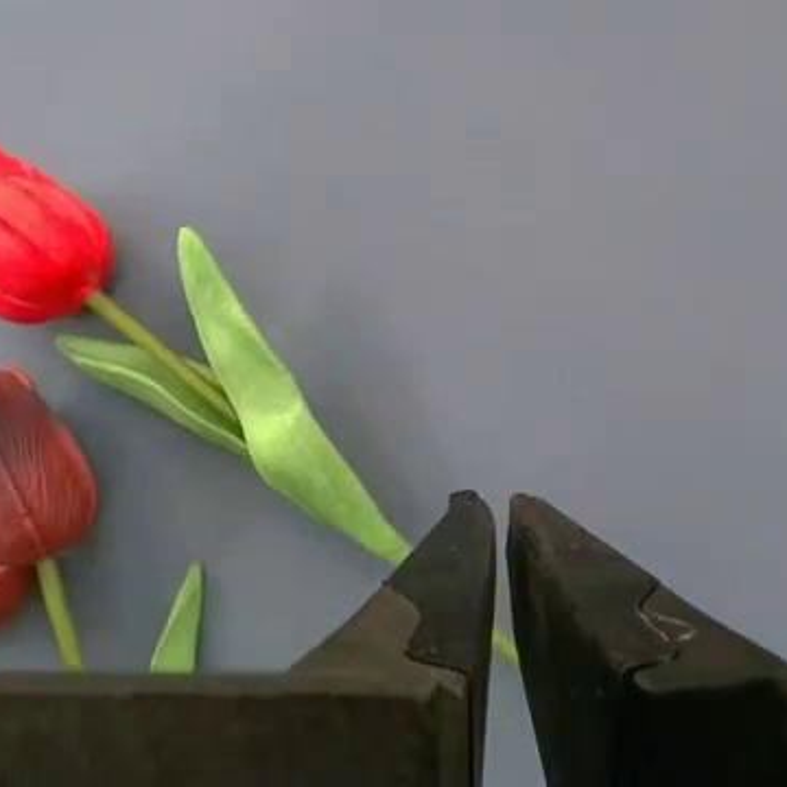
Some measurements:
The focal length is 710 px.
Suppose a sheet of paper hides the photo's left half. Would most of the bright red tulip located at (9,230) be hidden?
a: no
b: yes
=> b
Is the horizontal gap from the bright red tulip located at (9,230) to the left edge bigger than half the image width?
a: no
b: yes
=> a
